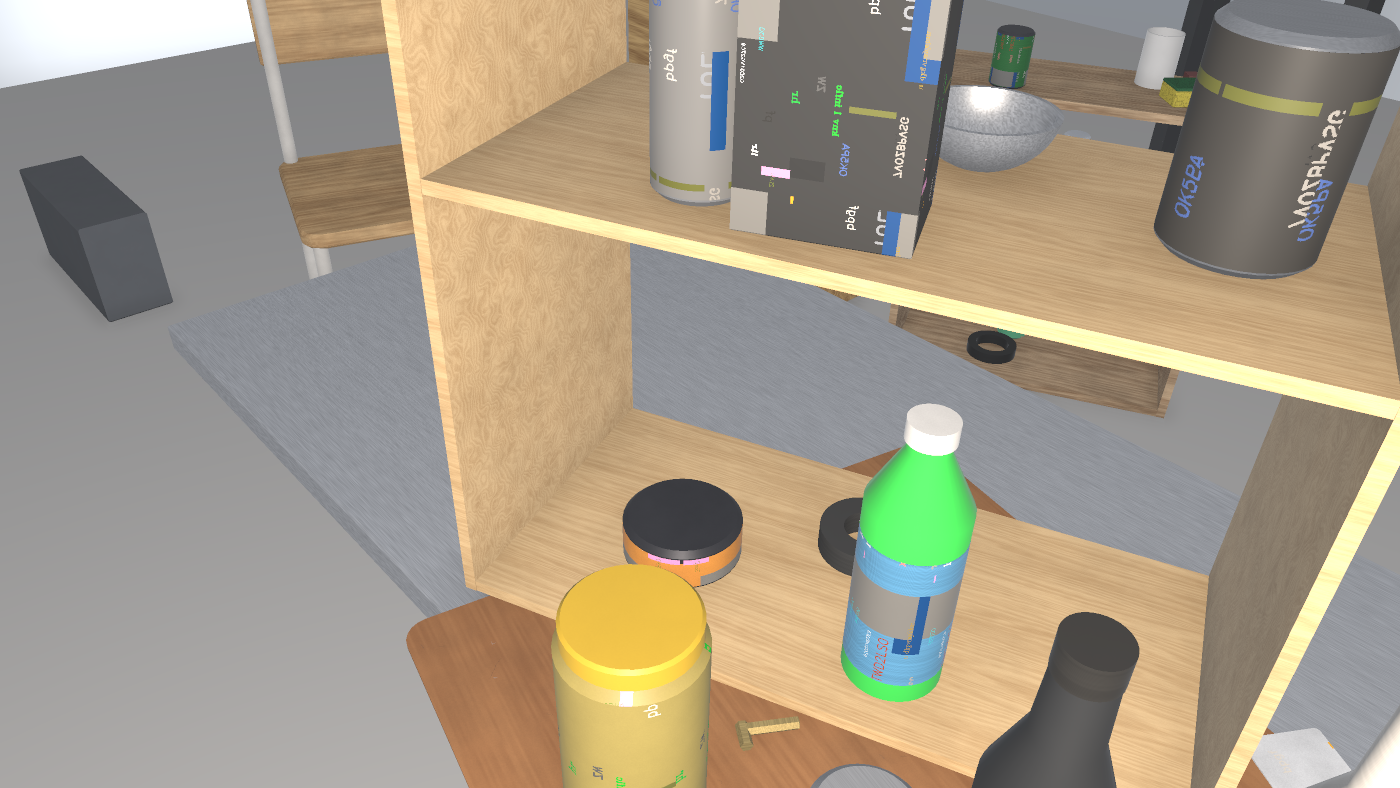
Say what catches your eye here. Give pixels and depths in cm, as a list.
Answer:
- bowl (996,119): 61.6 cm
- bottle (909,561): 58.5 cm

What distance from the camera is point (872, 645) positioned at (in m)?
0.632

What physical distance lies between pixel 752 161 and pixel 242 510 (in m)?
1.823

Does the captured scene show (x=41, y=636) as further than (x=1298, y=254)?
Yes

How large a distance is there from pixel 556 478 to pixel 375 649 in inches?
43.63

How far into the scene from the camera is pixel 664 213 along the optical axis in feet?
1.745

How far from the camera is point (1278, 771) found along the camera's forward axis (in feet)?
2.049

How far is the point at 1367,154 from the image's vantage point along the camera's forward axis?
3720 millimetres

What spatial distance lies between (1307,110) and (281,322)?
88.8 cm

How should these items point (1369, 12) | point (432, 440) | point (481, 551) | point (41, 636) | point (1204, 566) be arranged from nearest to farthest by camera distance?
point (1369, 12)
point (481, 551)
point (1204, 566)
point (432, 440)
point (41, 636)

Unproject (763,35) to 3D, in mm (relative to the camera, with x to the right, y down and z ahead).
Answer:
(28, -157, 460)

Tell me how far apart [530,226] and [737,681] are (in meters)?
0.318

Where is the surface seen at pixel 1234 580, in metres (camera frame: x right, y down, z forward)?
(0.329, 0.115, 0.647)

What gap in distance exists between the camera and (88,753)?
1.579 meters

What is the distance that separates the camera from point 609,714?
50.9 centimetres

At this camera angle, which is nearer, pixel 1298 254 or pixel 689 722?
pixel 1298 254

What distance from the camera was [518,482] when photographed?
74.9cm

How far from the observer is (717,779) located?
2.010ft
